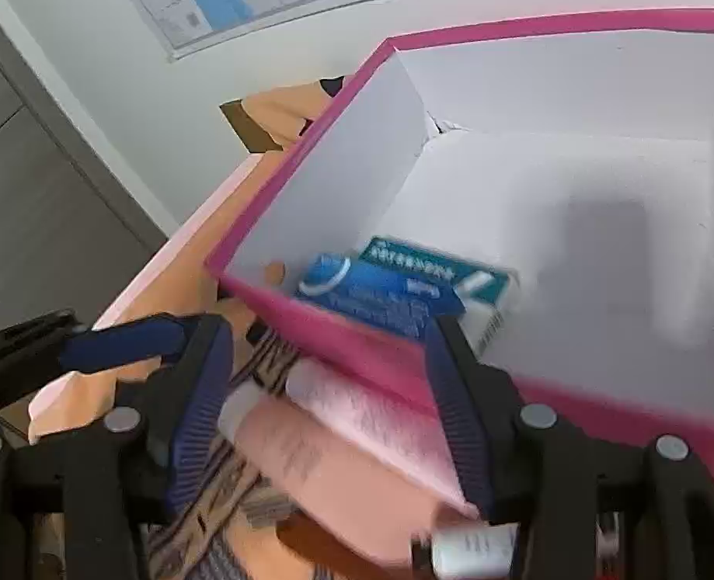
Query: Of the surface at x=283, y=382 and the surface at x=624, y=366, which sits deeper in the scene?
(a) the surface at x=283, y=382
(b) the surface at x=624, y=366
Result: (a)
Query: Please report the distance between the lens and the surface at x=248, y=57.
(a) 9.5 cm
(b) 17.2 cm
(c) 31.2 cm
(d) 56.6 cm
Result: (d)
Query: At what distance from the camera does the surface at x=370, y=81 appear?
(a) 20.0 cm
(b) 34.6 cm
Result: (b)
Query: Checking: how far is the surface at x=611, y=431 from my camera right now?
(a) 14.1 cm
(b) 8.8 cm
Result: (a)
